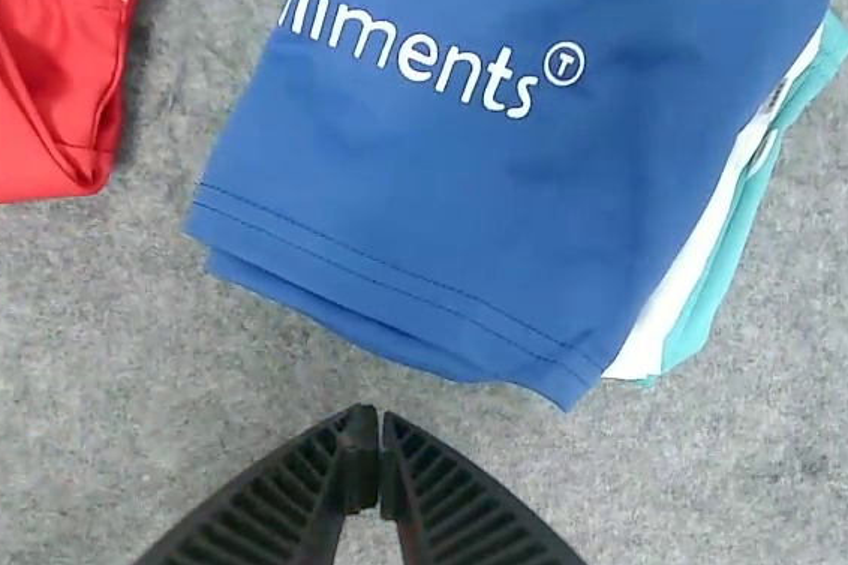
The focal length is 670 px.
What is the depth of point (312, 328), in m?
0.259
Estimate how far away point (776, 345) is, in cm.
28.9
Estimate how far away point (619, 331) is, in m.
0.209
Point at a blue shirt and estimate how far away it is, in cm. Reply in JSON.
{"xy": [529, 182], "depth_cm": 20.7}
